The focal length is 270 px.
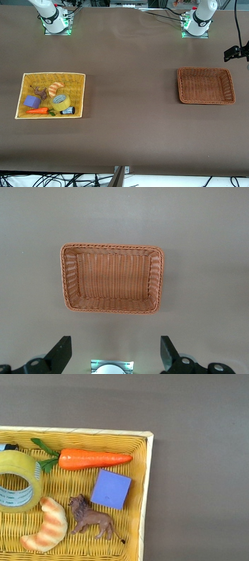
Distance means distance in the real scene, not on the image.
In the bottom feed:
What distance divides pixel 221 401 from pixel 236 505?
21.6cm

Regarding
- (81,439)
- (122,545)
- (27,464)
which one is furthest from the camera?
(122,545)

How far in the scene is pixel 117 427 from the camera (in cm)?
56.4

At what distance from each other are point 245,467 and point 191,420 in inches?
5.96

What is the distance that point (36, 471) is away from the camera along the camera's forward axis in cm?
48.8

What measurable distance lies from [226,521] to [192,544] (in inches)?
3.46

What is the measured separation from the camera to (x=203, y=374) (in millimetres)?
577

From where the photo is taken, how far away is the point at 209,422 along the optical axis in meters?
0.579

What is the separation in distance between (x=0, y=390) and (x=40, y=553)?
1.106ft

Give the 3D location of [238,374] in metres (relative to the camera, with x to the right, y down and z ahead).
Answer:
(0.229, -0.185, 0.583)

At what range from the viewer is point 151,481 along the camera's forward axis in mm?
570

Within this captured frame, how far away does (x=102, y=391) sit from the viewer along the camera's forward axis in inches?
22.05

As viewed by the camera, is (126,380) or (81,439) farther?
(126,380)

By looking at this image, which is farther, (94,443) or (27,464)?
(94,443)

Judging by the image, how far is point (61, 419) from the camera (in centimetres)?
55.5

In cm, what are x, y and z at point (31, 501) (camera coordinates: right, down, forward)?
(-17.5, 6.3, 50.2)

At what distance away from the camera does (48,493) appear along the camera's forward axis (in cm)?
55.1

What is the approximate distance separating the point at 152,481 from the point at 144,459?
2.97 inches

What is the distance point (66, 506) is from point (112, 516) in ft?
0.319

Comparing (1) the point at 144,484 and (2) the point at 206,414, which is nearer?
(1) the point at 144,484

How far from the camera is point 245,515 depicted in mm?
588

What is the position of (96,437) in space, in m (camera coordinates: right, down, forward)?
(-0.051, -0.053, 0.501)

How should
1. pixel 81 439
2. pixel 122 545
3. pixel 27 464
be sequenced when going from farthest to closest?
1. pixel 122 545
2. pixel 81 439
3. pixel 27 464
